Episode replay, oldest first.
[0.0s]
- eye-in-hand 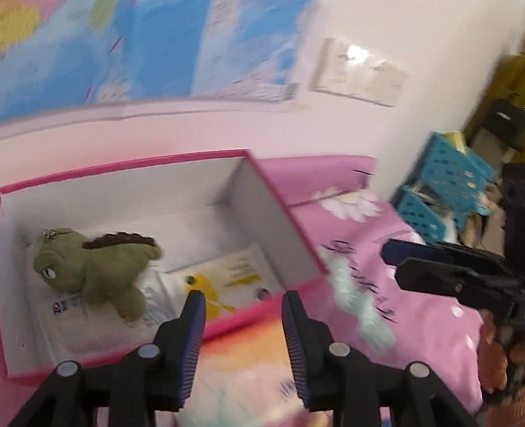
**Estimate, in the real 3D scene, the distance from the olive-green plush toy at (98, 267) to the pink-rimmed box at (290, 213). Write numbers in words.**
nineteen centimetres

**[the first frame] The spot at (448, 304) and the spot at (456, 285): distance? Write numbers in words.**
thirty-eight centimetres

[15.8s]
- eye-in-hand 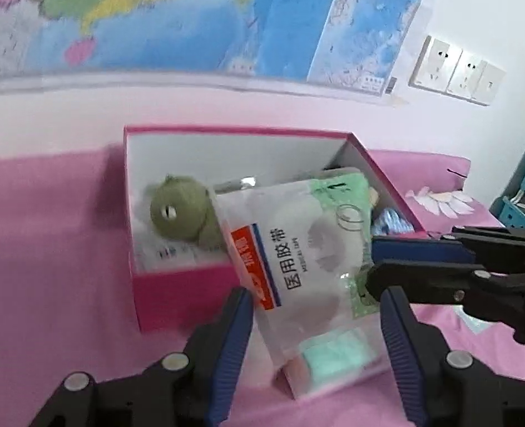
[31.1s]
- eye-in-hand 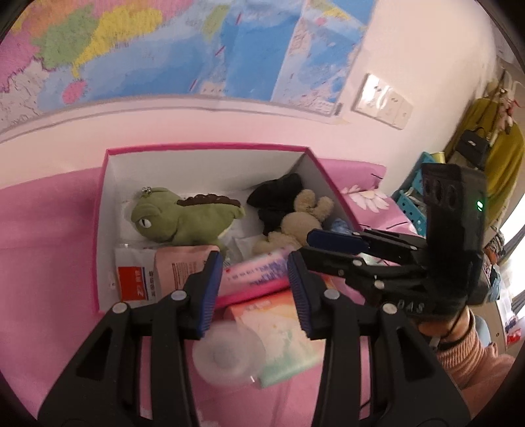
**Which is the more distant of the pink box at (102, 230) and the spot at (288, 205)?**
the spot at (288, 205)

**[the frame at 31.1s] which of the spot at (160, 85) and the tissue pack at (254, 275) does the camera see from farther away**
the spot at (160, 85)

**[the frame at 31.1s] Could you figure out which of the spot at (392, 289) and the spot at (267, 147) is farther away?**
the spot at (267, 147)

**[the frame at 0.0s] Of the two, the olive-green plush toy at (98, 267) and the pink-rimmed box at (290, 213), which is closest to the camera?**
the olive-green plush toy

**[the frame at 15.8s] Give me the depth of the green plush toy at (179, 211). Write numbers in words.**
thirty-two centimetres

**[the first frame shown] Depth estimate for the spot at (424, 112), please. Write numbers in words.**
sixty centimetres

